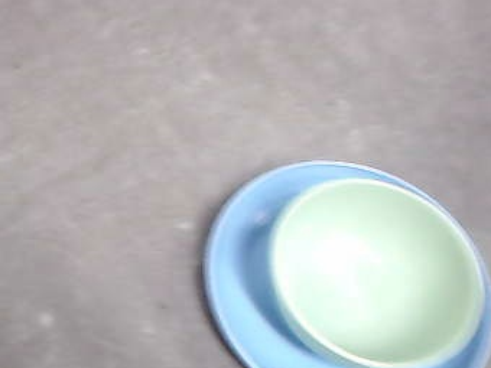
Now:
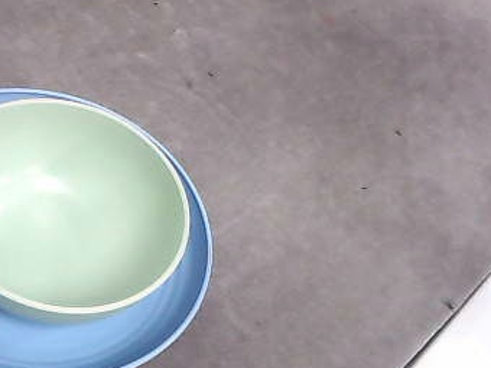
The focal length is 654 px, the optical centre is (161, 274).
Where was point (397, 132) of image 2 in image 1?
out of view
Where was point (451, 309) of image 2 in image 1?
out of view
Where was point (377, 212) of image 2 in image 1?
out of view
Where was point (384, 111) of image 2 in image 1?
out of view
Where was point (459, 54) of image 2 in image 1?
out of view
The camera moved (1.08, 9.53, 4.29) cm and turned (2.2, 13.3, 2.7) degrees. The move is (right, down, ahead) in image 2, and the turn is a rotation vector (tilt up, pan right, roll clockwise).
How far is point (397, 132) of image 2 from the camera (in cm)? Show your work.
Same point in image 1: out of view, so can't triangulate
Estimated depth: about 54.9 cm
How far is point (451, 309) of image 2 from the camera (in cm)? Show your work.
Same point in image 1: out of view, so can't triangulate
Estimated depth: about 46.5 cm
